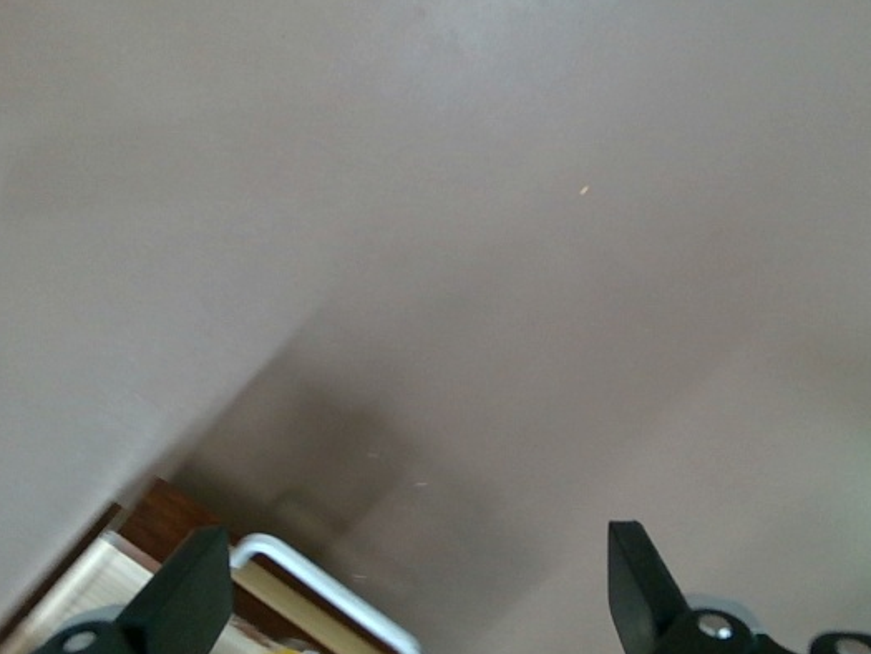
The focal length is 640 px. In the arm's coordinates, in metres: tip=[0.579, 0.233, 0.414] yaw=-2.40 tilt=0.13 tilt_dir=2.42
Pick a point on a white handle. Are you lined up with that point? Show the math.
White handle: at (350, 605)
Where the gripper would land: (439, 255)
Offset right in the picture ~ -0.070 m
Offset up in the picture ~ -0.239 m
Picture right, in the arm's axes = (cos(yaw), sin(yaw)) = (cos(-2.40), sin(-2.40)) = (-0.737, -0.675)
Picture up, in the arm's axes = (-sin(yaw), cos(yaw)) = (0.675, -0.737)
Move = offset right * picture right + offset up * picture up = -0.070 * (-0.737, -0.675) + (-0.239) * (0.675, -0.737) = (-0.110, 0.223) m
Goal = tip + move = (0.579, 0.233) + (-0.110, 0.223) = (0.469, 0.456) m
Distance to move = sqrt((-0.110)**2 + 0.223**2) = 0.249 m
Lined up (within 0.02 m)? 0.249 >= 0.02, so no
